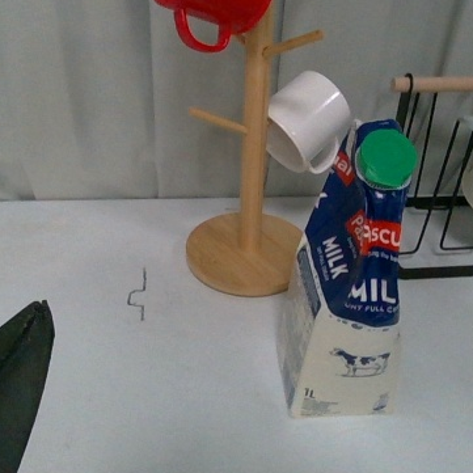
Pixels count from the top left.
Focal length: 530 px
Tell me the sideways distance I'd have to cover to line up with the cup at (x=309, y=117). (in millimeters)
77 millimetres right.
